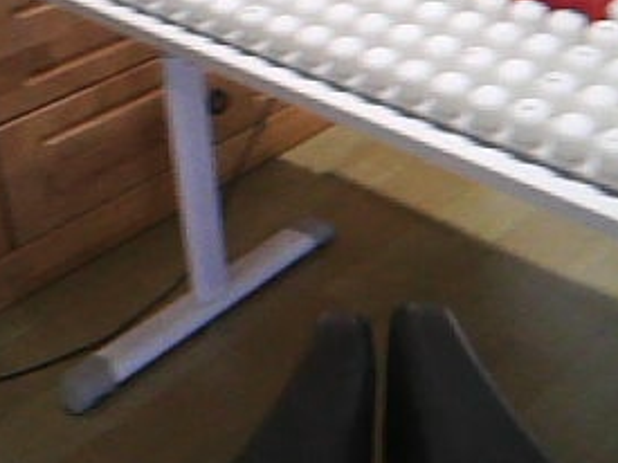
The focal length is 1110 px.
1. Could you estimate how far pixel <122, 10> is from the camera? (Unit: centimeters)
90.7cm.
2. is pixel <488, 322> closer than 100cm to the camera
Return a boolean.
False
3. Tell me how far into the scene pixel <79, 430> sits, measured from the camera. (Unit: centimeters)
154.4cm.
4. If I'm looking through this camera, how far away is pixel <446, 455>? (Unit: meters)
0.066m.
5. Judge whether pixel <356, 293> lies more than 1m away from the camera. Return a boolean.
True
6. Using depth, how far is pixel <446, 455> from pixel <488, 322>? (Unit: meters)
1.585m.
